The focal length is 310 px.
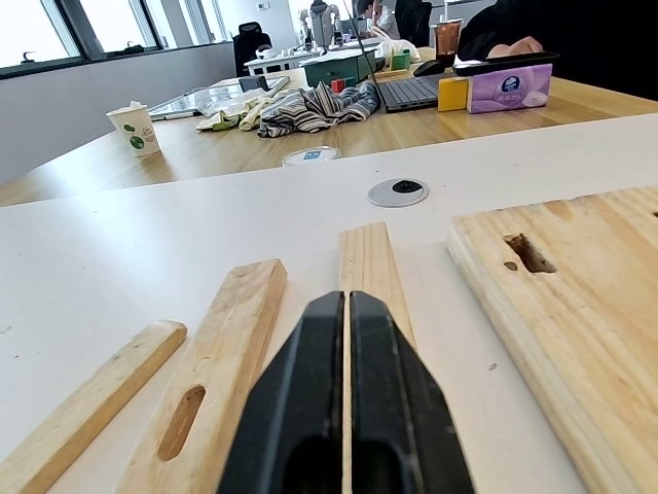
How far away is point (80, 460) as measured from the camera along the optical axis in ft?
0.460

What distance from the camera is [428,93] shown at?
65.7 cm

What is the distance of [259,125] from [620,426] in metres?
0.731

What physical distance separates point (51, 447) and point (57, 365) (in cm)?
6.2

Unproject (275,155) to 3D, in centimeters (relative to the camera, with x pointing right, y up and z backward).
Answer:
(-10.1, 18.2, -49.2)

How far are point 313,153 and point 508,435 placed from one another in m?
0.419

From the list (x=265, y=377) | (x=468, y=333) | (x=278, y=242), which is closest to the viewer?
(x=265, y=377)

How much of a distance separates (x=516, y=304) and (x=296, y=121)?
56.9 cm

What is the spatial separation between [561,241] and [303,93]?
60.7 centimetres

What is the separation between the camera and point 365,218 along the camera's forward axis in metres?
0.274

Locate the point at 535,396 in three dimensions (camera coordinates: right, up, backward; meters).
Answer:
(0.084, -0.054, -0.134)

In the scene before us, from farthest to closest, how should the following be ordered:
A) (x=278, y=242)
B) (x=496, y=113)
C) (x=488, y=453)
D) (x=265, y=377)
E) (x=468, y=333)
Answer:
(x=496, y=113) > (x=278, y=242) > (x=468, y=333) > (x=488, y=453) > (x=265, y=377)

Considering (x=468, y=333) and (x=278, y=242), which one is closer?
(x=468, y=333)

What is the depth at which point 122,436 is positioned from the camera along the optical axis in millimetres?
146

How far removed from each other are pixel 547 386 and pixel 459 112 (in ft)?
1.812

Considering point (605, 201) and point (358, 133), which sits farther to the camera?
point (358, 133)

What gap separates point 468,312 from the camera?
174mm

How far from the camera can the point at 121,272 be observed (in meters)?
0.261

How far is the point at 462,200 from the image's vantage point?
27.5 centimetres

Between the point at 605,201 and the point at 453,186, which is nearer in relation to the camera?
the point at 605,201

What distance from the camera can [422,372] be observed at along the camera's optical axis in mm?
64

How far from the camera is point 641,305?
0.444ft

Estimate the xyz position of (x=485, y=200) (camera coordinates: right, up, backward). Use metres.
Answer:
(0.127, 0.061, -0.269)
